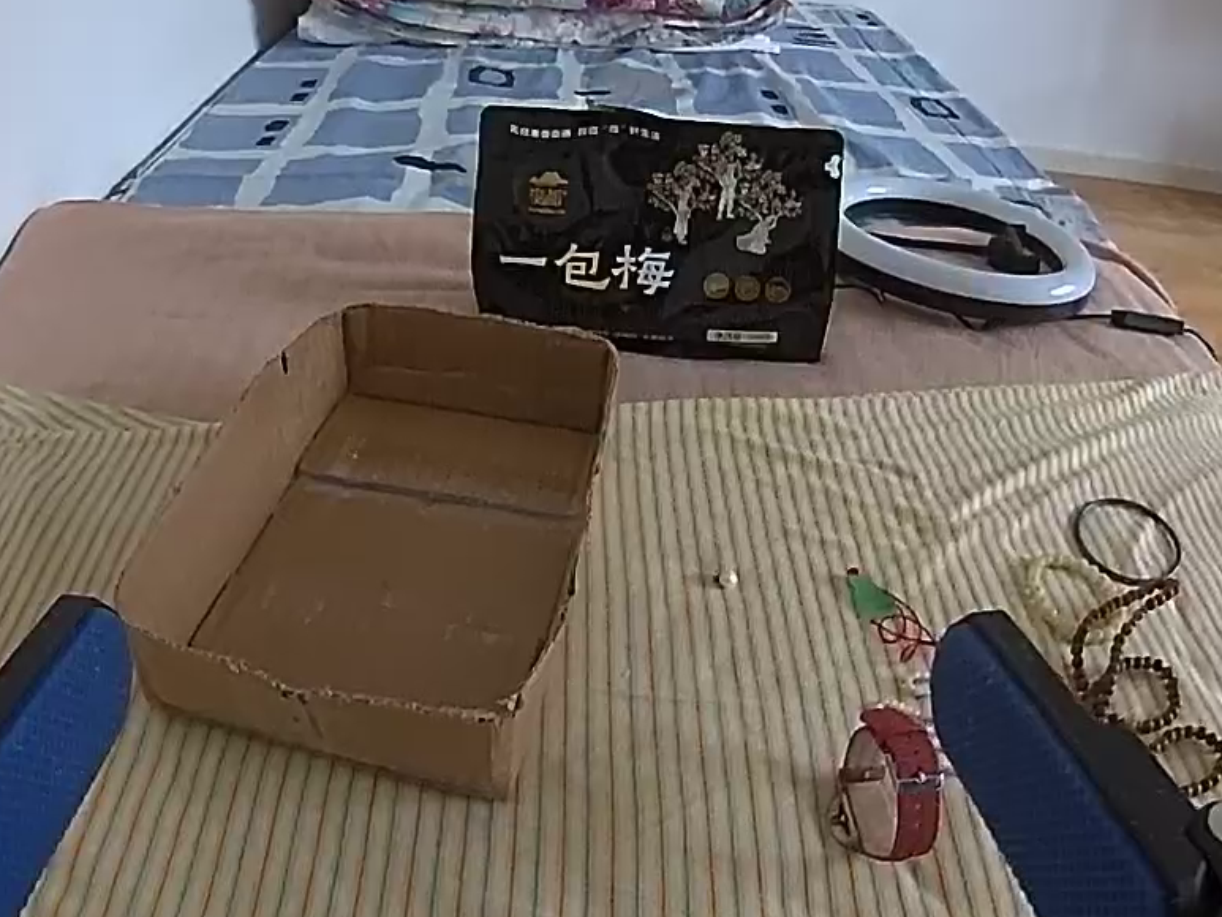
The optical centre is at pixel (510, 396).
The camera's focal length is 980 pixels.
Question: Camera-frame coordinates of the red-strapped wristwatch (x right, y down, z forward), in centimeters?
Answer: 13.4, 16.3, 31.1

